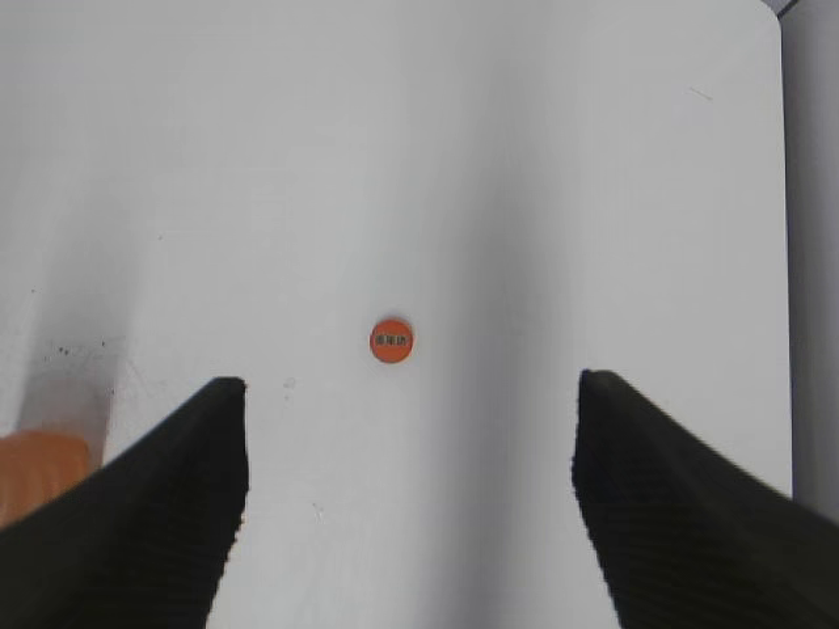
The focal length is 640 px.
jaw tip to the cap distance ... 31.3 centimetres
side offset the bottle ... left by 21.2 centimetres
depth at the bottle ... 37.3 centimetres
